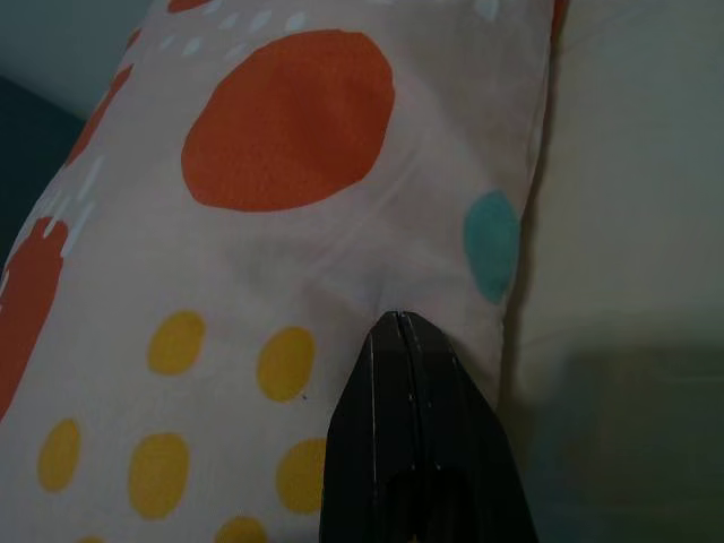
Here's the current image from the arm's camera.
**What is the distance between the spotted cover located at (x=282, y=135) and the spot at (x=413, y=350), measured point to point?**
Approx. 0.071 m.

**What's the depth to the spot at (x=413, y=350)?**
Approx. 0.087 m.

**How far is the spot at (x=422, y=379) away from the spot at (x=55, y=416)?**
Approx. 0.097 m.

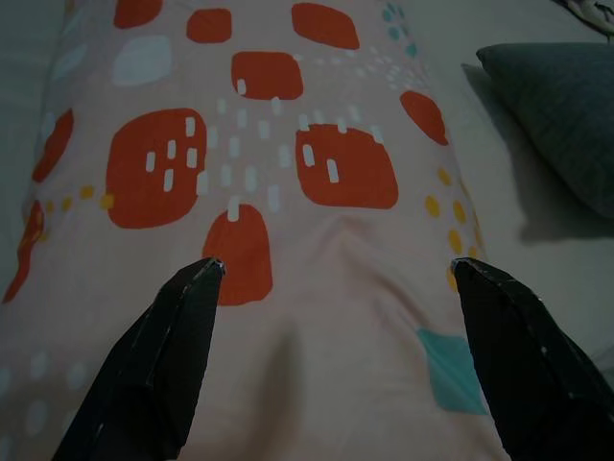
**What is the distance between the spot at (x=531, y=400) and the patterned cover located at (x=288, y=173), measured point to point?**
Approx. 0.188 m.

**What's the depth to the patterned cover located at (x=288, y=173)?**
Approx. 0.239 m.

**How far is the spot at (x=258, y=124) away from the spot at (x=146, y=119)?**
Approx. 0.078 m.

